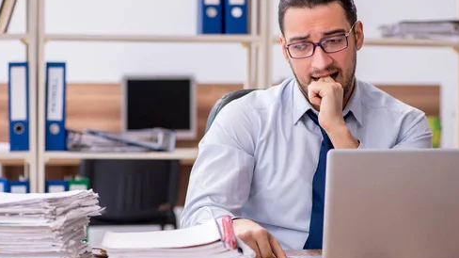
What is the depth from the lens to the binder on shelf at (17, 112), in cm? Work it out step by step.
Opposite edges: (17, 62), (19, 150)
True span across the line of sight ≈ 34.7 cm
Span in pixels = sqrt((19 - 17)^2 + (150 - 62)^2) = 88 px
Focal length ≈ 740 px
Distance = focal length * true span / span in pixels = 740 * 34.7 / 88 = 291.8 cm
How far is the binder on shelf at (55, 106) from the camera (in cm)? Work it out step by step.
Opposite edges: (56, 62), (56, 150)
True span across the line of sight ≈ 35.0 cm
Span in pixels = 150 - 62 = 88 px
Distance = focal length * true span / span in pixels = 740 * 35.0 / 88 = 294.3 cm
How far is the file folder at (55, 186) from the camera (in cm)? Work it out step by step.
Opposite edges: (45, 186), (67, 186)
True span across the line of sight ≈ 9.0 cm
Span in pixels = 67 - 45 = 22 px
Distance = focal length * true span / span in pixels = 740 * 9.0 / 22 = 302.7 cm
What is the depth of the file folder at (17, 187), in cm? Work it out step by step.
Opposite edges: (7, 187), (29, 186)
True span across the line of sight ≈ 8.7 cm
Span in pixels = sqrt((29 - 7)^2 + (187 - 186)^2) = 22 px
Distance = focal length * true span / span in pixels = 740 * 8.7 / 22 = 292.6 cm
